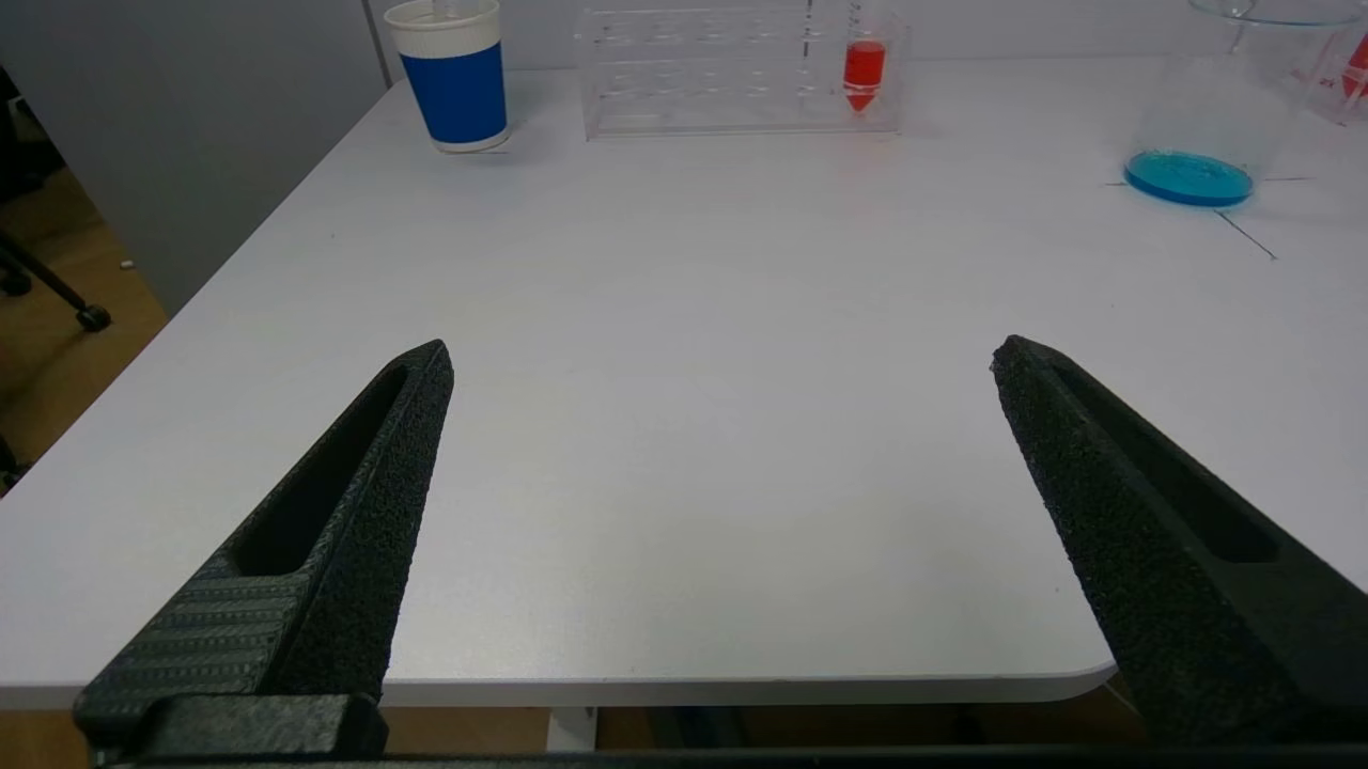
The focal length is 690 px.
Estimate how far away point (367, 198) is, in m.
0.480
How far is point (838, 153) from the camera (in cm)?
50.7
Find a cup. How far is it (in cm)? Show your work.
Position in the image: (449, 46)
Edges: (408, 78), (501, 72)
Size in pixels = √((501 - 408)² + (78 - 72)²) = 93 px
Actual size ≈ 6.7 cm
Depth = focal length × actual size / size in pixels = 690 × 6.7 / 93 = 49.7 cm
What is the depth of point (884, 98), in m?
0.526
